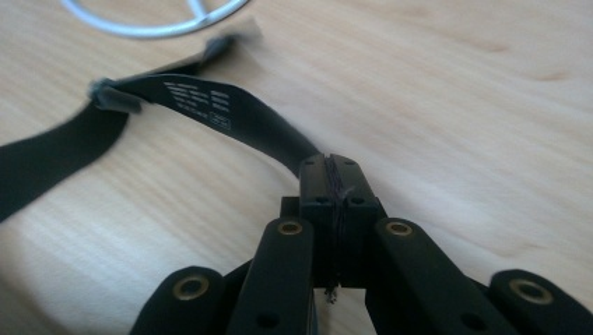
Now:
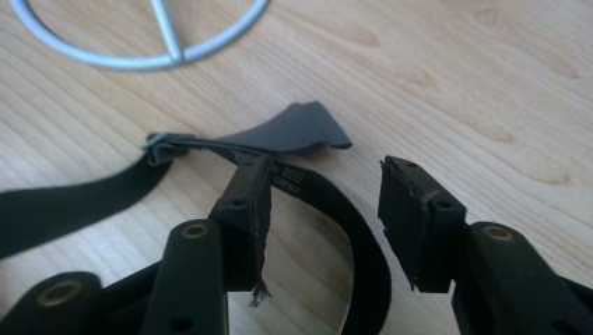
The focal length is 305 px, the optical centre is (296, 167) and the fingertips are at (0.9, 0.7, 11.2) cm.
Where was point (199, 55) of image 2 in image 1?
[222, 14]
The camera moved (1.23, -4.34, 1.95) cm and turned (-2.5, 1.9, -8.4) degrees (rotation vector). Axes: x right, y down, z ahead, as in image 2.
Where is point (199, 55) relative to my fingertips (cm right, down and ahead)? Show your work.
Match in image 1: (222, 14)
Lens distortion: small
Without the rotation = (222, 14) rotated by (2.5, -1.9, 8.4) degrees = (234, -15)
Parallax in y = -15 - 55 = -70 px
Pixels from centre = -15 - 167 = -182 px
Depth = (focal length * move down - pixels from centre * move ahead) / parallax = (305 * (-4.34) - (-182) * 1.95) / (-70) = (-1323.7 - (-354.9)) / (-70) = -968.8 / (-70) = 13.8 cm
Right of the camera = (x - centre x) * depth / focal length = (199 - 296) * 13.8 / 305 = -4.4 cm
Down from the camera = (y - centre y) * depth / focal length = (55 - 167) * 13.8 / 305 = -5.1 cm
From the fingertips = (right, down, depth) - fingertips = (-4.4, -5.1, 13.8) - (0.9, 0.7, 11.2) = (-5.3, -5.8, 2.6) cm
Between the fingers? no
